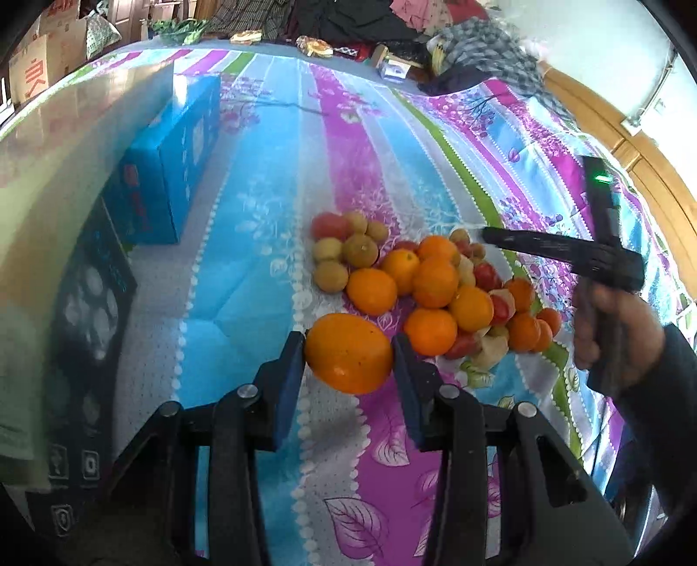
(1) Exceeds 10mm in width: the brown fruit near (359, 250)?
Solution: Yep
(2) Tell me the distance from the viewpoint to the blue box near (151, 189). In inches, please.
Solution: Its depth is about 5.0in.
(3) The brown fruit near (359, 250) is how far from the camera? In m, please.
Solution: About 0.200m.
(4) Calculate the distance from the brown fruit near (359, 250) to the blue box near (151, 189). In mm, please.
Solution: Close to 153mm.
